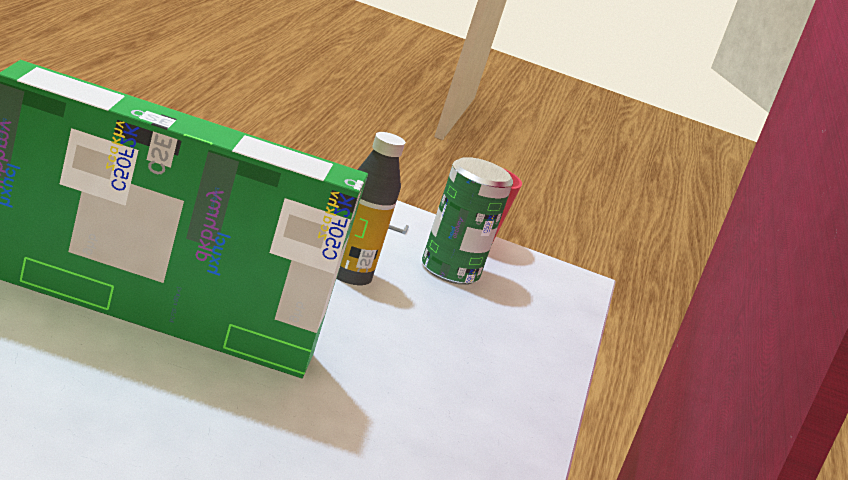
How far is the bottle at (373, 210) from where the picture was taken (m)?
Answer:
1.38 metres
Need to know how much deeper the surface at (45, 57) is than the surface at (325, 213). Give it in m.
Answer:
3.14 metres
What's the camera depth reading for the can at (467, 220) (m)?
Answer:
1.46 metres
Can you tell how far the surface at (169, 200) is from the camera (m)?
Answer:
1.17 metres
how far away is the bottle at (373, 210) from the surface at (84, 70)
Give it in m.
Answer:
3.11 metres
Between the surface at (139, 200) and the surface at (332, 17), which is further from where the shot was taken?
Answer:
The surface at (332, 17)
